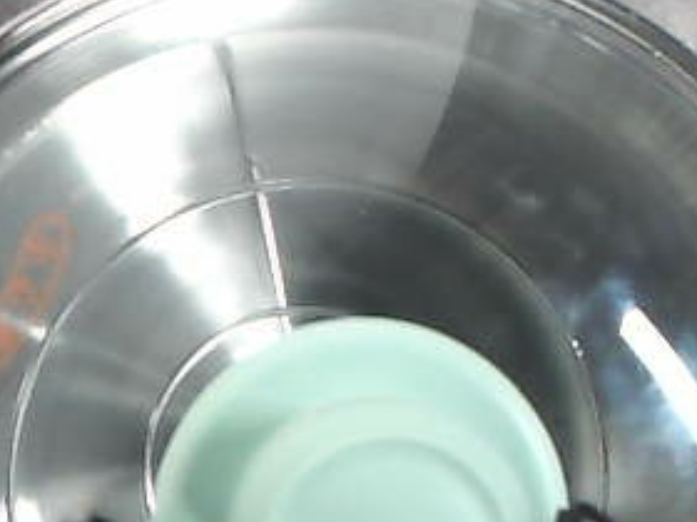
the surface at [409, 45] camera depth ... 160 millimeters.
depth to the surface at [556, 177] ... 165 millimeters.
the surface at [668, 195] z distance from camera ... 161 millimeters.
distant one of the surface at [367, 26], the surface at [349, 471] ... The surface at [367, 26].
